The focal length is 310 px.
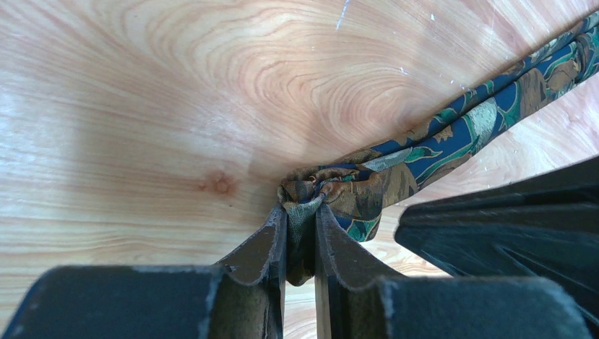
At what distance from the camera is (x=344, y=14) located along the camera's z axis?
0.507 ft

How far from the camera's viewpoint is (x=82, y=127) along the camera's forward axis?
0.106 m

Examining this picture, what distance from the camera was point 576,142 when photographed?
39.2cm

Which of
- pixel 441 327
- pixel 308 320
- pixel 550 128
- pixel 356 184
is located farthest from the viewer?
pixel 550 128

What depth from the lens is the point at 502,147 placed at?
27.9 centimetres

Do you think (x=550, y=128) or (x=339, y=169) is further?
(x=550, y=128)

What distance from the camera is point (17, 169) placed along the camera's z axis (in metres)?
0.100

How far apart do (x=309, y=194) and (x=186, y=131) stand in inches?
2.24

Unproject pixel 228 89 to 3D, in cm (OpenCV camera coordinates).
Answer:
(-3.0, -3.3, 13.1)

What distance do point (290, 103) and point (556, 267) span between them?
122mm

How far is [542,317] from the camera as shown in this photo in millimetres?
31

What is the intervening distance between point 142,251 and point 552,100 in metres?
0.366

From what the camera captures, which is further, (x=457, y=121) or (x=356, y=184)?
(x=457, y=121)

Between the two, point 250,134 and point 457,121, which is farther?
point 457,121

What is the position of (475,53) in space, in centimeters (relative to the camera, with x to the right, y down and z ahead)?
(12.8, -8.5, 22.4)

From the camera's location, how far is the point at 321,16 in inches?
5.82

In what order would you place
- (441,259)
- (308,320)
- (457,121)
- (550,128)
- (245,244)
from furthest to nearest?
(550,128) > (457,121) > (308,320) > (441,259) > (245,244)

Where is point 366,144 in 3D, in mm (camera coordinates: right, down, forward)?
(39, -14, 183)

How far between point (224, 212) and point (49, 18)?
9.1 cm

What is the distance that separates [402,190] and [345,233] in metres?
0.104

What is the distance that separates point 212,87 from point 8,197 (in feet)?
0.250

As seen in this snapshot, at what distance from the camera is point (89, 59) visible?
10.4cm

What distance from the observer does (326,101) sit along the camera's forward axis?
0.160 m
